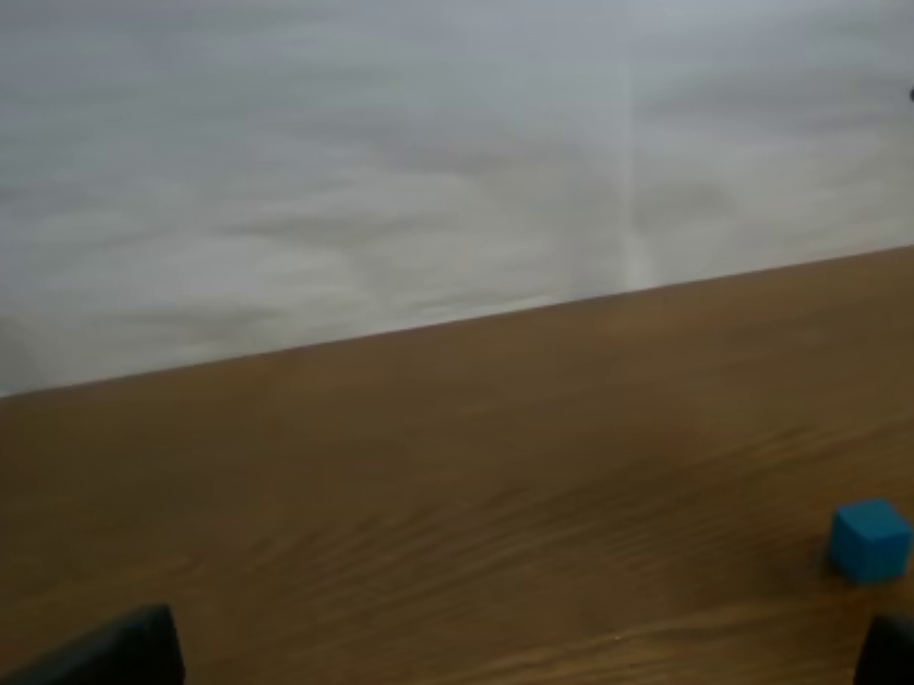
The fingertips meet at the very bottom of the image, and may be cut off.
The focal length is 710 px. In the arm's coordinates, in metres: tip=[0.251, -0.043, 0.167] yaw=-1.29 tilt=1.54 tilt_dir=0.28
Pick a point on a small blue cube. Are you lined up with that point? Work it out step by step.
Small blue cube: pixel (871, 533)
Spot straight below the gripper: below the image
Error right in the image ≈ 0.145 m
Error up in the image ≈ 0.199 m
Image right, in the arm's axes = (cos(yaw), sin(yaw)) = (cos(-1.29), sin(-1.29)) = (0.277, -0.961)
Image up, in the arm's axes = (-sin(yaw), cos(yaw)) = (0.961, 0.277)
Move = error right · image right + error up · image up = 0.145 · (0.277, -0.961) + 0.199 · (0.961, 0.277) = (0.231, -0.084) m
Target = tip + move = (0.251, -0.043) + (0.231, -0.084) = (0.482, -0.127) m
Length of the move = √(0.231² + (-0.084)²) = 0.246 m
Lined up (within 0.02 m)? 0.246 ≥ 0.02, so no
